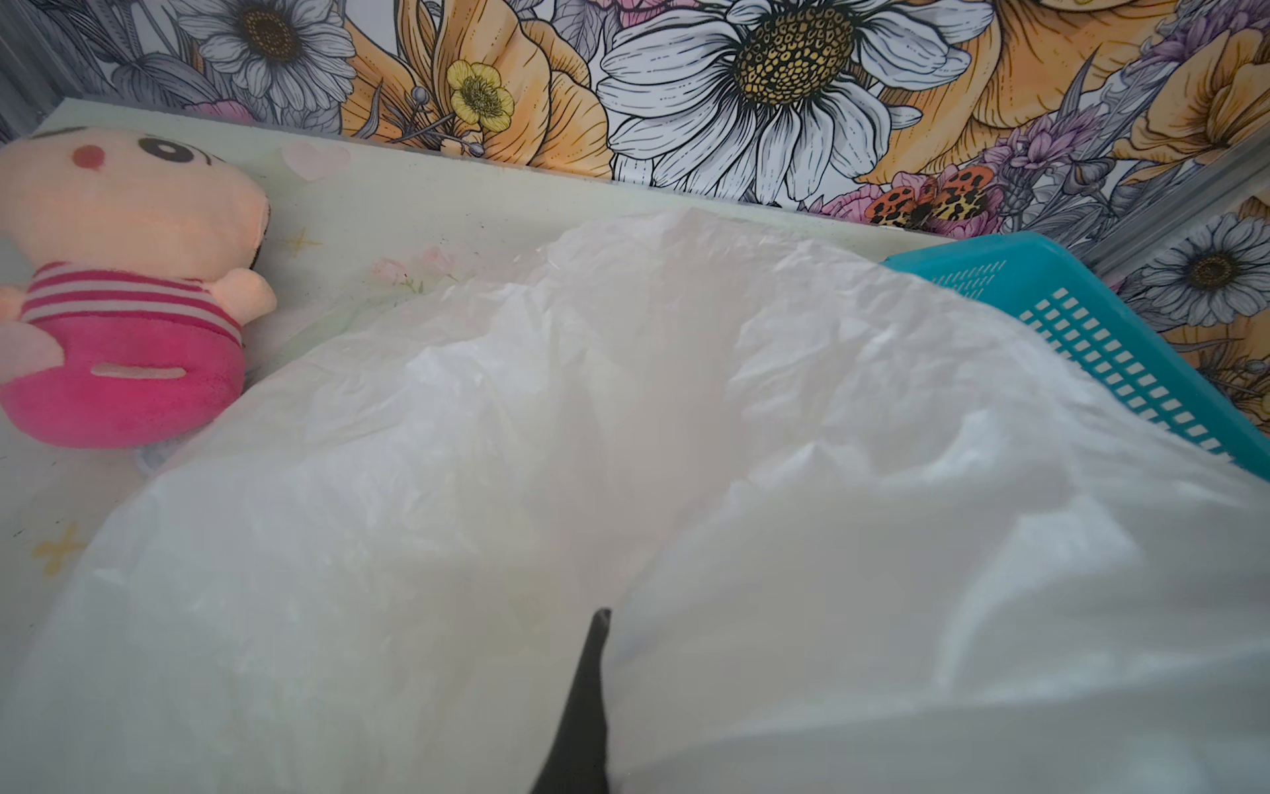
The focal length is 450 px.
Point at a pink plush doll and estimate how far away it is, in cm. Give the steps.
Location: (134, 221)
Opposite edges: (137, 133), (137, 445)
Size in the image = 445 - 133 = 312 px
Real size ≈ 16.7 cm
Distance = focal length × real size / size in the image = 450 × 16.7 / 312 = 24.1 cm
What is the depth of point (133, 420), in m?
0.218
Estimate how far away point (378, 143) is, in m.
0.444
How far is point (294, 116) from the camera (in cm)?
42.0
